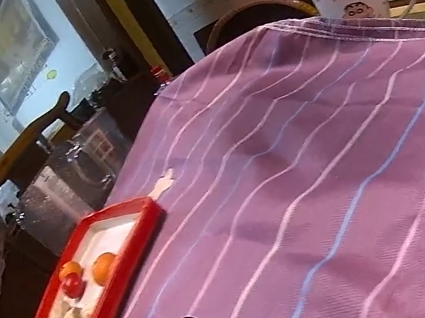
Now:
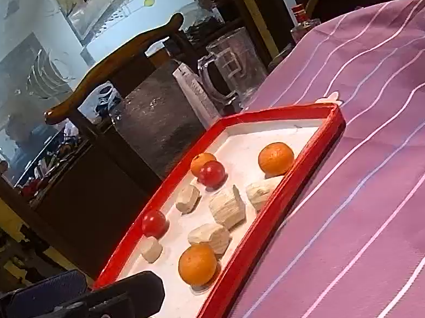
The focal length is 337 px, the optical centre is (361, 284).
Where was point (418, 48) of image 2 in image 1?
[247, 94]
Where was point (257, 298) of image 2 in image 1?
out of view
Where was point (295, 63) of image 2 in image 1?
[144, 138]
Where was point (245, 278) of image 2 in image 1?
out of view
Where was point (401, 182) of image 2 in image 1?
[191, 286]
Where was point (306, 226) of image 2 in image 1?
out of view
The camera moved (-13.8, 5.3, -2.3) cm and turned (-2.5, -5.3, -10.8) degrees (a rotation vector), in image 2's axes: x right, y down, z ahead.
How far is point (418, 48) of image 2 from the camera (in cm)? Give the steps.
Match in image 1: (247, 94)
Lens distortion: too large to triangulate
Depth by eye ≈ 37.6 cm
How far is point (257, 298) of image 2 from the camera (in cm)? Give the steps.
Match in image 1: out of view, so can't triangulate
Depth by eye ≈ 24.9 cm
